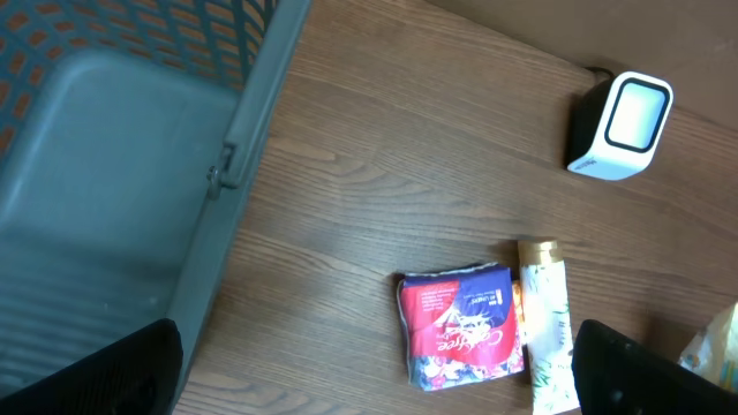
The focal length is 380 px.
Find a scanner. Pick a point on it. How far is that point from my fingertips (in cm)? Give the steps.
Where the fingertips would meet: at (367, 341), depth ≈ 9.5 cm
Scanner: at (622, 125), depth ≈ 47.0 cm
Ahead = object depth - fingertip depth = 47.0 - 9.5 = 37.5 cm
Right of the fingertips ≈ 31.8 cm
Down from the fingertips ≈ -14.0 cm
Total distance = √(ahead² + right² + down²) = √(37.5² + 31.8² + (-14.0)²) = 51.1 cm
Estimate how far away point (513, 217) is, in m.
0.507
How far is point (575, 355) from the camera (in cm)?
9.3
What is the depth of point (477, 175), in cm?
50.6
